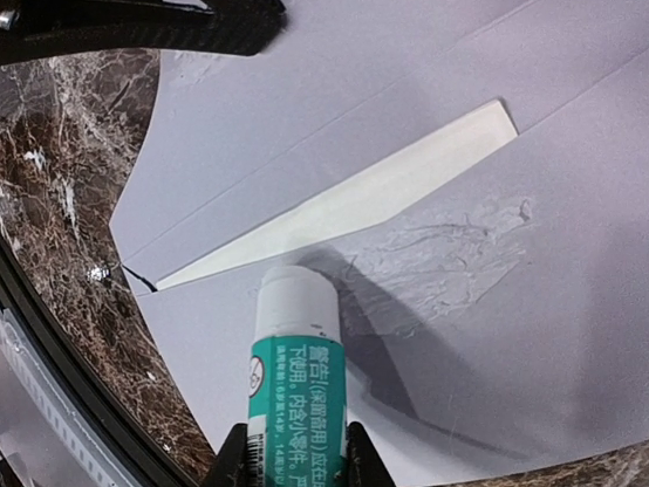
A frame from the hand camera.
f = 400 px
- the point at (149, 208) z distance from camera: 0.137 meters.
- measured depth of the point at (63, 248): 0.175 meters.
- the point at (350, 262)/the point at (609, 45) closer to camera: The point at (609, 45).
- closest to lens, the point at (108, 418) or the point at (485, 187): The point at (485, 187).
